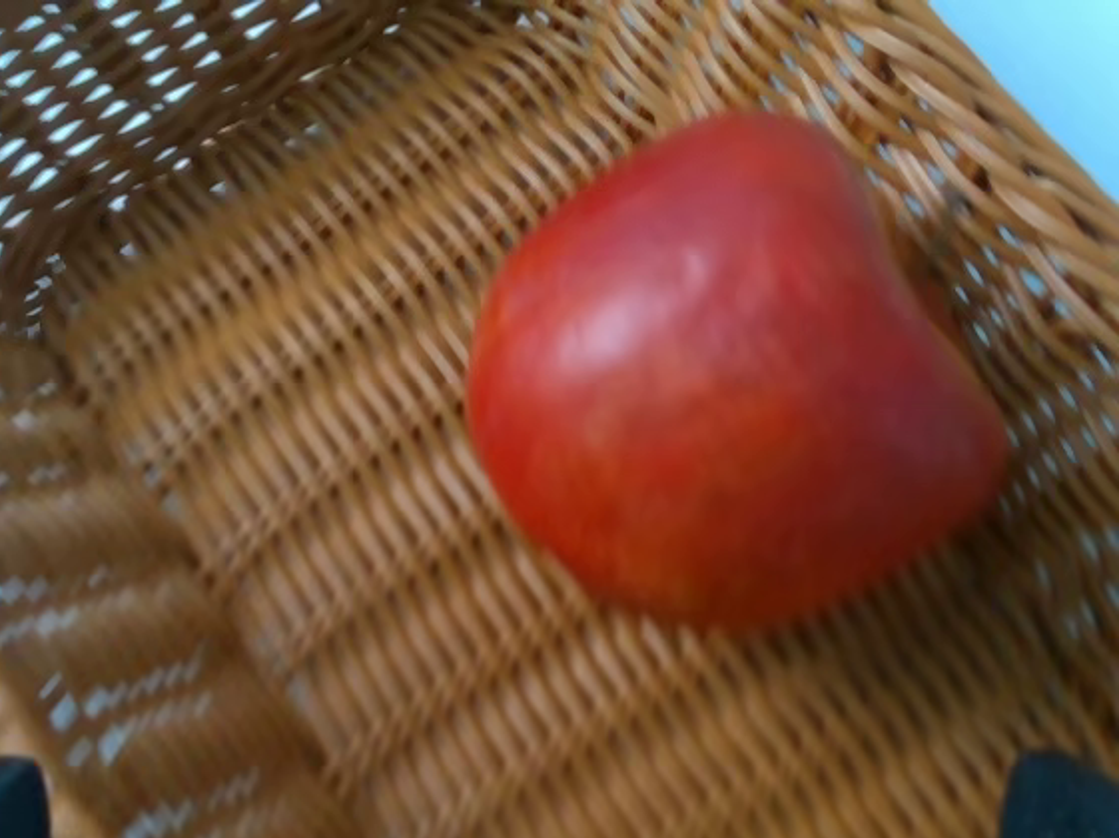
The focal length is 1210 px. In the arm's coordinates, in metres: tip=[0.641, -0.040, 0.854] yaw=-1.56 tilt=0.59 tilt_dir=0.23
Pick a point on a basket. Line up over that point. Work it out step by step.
Basket: at (244, 659)
Going straight down, the gripper lands at: (567, 744)
Gap right in the image ≈ -0.065 m
Gap up in the image ≈ 0.017 m
Image right, in the arm's axes = (cos(yaw), sin(yaw)) = (cos(-1.56), sin(-1.56)) = (0.011, -1.000)
Image up, in the arm's axes = (-sin(yaw), cos(yaw)) = (1.000, 0.011)
Move = gap right × image right + gap up × image up = -0.065 × (0.011, -1.000) + 0.017 × (1.000, 0.011) = (0.016, 0.065) m
Goal = tip + move = (0.641, -0.040) + (0.016, 0.065) = (0.657, 0.025) m
Length of the move = √(0.016² + 0.065²) = 0.067 m
Lined up before moving (within 0.02 m)? 0.067 ≥ 0.02, so no
